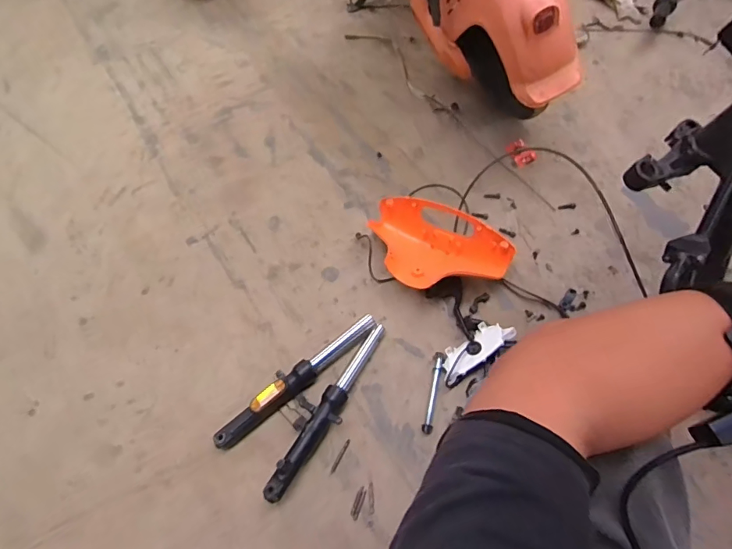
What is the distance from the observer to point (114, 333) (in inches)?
36.99

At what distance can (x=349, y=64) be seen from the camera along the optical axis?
4.204 ft

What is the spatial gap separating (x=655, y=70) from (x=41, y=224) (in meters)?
1.561

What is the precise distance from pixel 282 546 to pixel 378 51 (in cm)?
121.5

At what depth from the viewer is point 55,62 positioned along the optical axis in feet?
4.590

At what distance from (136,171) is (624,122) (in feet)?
3.968

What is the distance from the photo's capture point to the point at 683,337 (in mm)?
285

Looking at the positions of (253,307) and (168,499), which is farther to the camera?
(253,307)

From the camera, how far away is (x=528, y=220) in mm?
997

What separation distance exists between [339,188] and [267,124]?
0.955ft

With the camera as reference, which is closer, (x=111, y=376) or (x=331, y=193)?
(x=111, y=376)

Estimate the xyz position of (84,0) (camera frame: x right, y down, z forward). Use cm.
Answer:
(-90.1, -87.5, 154.3)

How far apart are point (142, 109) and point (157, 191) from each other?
315 millimetres

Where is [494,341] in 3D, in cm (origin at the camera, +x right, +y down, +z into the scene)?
(23.6, 12.4, 82.6)

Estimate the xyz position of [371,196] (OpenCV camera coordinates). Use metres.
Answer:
(0.014, -0.178, 1.065)

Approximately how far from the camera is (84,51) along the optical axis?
1.412 metres

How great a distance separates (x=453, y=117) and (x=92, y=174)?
91.8 cm

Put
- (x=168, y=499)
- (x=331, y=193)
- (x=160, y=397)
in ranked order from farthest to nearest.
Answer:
1. (x=331, y=193)
2. (x=160, y=397)
3. (x=168, y=499)

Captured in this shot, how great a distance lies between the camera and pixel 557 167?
3.407 feet

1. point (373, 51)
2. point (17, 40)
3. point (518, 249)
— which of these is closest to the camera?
point (518, 249)

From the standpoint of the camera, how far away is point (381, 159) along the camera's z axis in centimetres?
111.3

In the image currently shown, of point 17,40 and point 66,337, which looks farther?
point 17,40

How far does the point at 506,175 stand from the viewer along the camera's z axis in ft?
3.465
